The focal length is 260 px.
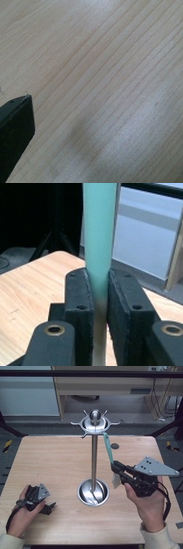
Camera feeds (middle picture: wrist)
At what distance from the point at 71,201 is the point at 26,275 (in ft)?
3.766

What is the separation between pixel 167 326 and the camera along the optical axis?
0.073 meters

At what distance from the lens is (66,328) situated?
70 millimetres

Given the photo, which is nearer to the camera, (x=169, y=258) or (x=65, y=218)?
(x=169, y=258)

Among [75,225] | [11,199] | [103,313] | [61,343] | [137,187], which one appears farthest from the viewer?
[75,225]

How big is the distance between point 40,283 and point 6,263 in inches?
46.90

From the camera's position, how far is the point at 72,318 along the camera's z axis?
76 millimetres

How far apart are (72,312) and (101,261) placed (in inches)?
1.04

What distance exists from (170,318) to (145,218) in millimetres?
1190

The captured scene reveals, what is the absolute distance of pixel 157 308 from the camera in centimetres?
58.8

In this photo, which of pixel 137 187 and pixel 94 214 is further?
pixel 137 187

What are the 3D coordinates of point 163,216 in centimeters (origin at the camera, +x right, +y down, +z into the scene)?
(43.3, -35.1, 156.6)

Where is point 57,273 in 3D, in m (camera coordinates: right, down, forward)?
(-0.091, -0.002, 0.688)

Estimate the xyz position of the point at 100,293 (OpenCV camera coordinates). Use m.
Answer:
(0.003, 0.008, 0.104)

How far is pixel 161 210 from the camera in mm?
1562

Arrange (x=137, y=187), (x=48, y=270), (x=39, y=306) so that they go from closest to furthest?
(x=39, y=306), (x=48, y=270), (x=137, y=187)

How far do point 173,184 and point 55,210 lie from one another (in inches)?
28.89

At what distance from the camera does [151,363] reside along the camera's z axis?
7.5 centimetres

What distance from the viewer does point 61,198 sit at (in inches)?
65.63

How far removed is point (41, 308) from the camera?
557mm

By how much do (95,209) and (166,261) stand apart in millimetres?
1655

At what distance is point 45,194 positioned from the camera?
70.45 inches
